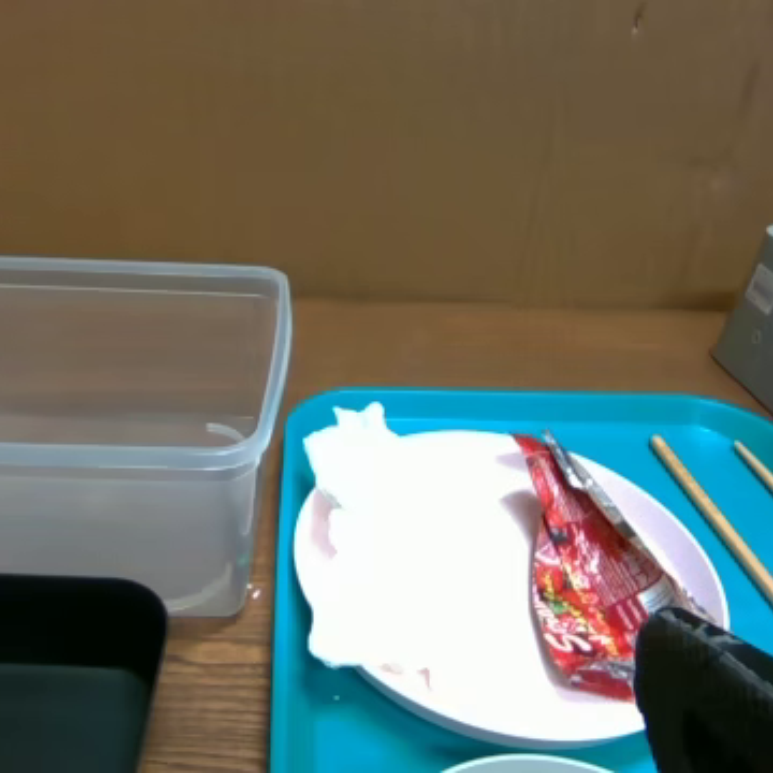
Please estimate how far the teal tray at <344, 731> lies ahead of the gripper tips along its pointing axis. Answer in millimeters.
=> 106 mm
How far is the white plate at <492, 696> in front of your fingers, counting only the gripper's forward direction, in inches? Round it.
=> 5 in
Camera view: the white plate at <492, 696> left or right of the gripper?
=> right
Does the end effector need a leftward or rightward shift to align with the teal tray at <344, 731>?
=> right
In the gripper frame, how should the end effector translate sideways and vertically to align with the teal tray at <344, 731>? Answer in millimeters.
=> right 14 mm, then down 156 mm
